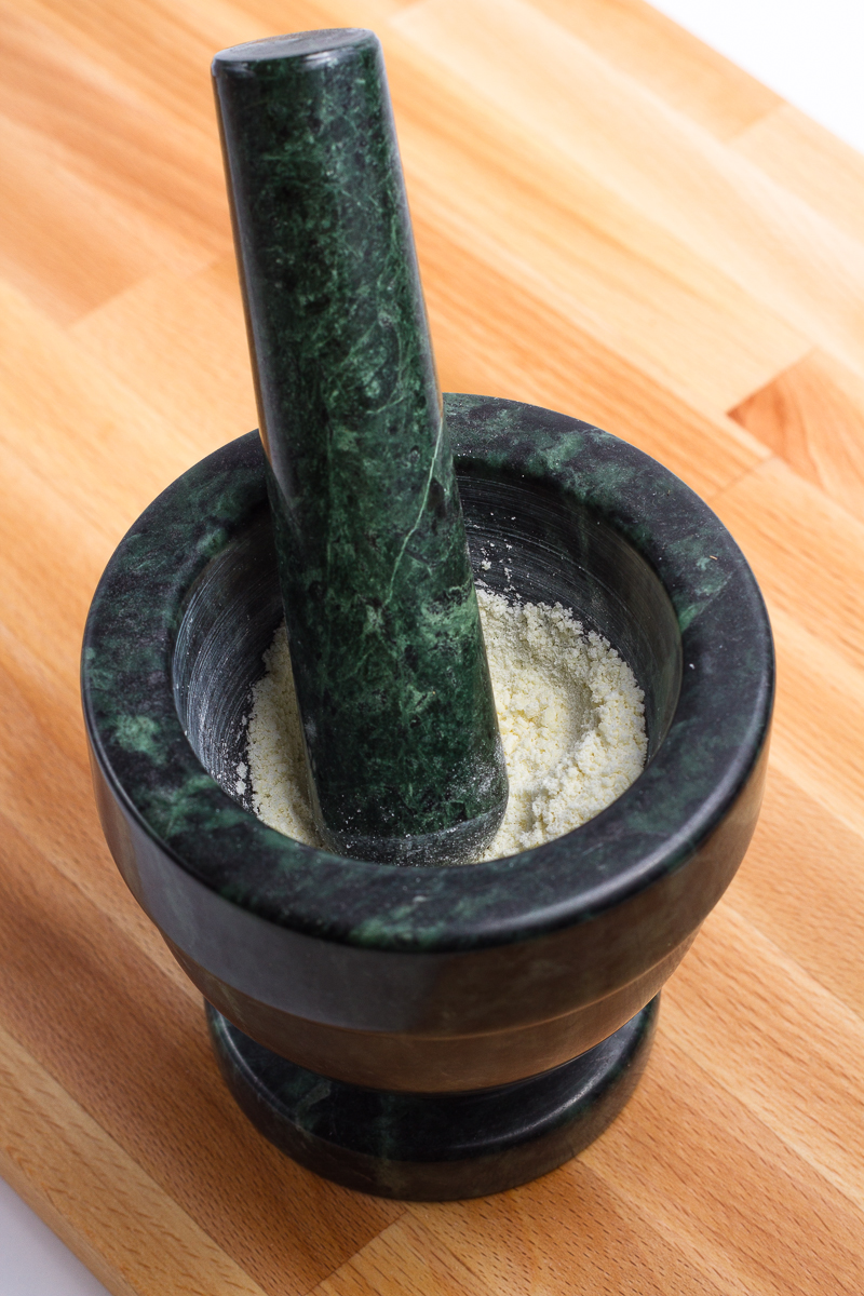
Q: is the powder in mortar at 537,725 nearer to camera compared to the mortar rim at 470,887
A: No.
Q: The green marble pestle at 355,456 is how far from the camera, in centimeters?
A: The depth is 30.9 cm.
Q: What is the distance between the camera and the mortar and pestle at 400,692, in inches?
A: About 13.0 in.
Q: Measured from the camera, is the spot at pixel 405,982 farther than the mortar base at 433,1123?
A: No.
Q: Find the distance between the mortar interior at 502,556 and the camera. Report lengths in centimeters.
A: Its depth is about 36.3 cm.
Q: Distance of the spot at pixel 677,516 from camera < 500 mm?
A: Yes.
